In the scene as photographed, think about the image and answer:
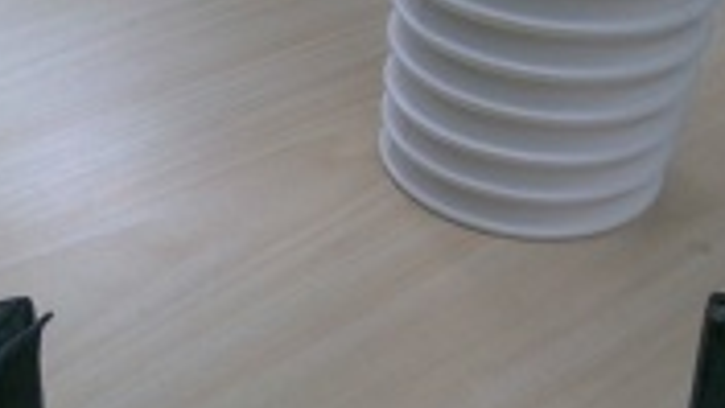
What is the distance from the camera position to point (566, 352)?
229 mm

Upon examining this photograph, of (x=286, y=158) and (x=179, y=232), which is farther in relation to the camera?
(x=286, y=158)

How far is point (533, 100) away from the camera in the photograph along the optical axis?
0.787 feet

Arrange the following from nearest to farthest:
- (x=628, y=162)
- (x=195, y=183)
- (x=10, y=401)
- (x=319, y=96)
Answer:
(x=10, y=401) < (x=628, y=162) < (x=195, y=183) < (x=319, y=96)

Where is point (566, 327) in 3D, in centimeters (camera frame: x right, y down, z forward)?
(5.2, 3.2, 23.6)

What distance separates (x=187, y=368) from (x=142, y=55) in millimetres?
161

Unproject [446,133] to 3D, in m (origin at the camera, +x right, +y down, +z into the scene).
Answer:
(0.023, -0.019, 0.253)

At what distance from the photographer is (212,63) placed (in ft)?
1.104

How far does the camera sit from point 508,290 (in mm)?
245

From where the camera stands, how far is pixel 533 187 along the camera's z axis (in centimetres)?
25.4

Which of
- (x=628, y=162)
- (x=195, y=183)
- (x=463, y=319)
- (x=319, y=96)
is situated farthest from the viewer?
(x=319, y=96)

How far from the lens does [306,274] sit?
0.808ft

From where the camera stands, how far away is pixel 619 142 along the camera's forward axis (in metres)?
0.249

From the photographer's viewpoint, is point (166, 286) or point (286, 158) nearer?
point (166, 286)

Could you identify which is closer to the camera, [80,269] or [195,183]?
[80,269]

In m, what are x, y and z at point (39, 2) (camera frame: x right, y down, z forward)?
(-0.135, -0.084, 0.372)

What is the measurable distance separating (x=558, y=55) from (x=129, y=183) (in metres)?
0.131

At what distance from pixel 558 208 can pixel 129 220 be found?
0.123 m

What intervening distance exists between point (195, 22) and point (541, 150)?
17.2 cm

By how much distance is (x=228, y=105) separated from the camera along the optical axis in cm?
31.3

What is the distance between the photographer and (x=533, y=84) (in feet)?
0.779

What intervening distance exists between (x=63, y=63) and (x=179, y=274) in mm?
129
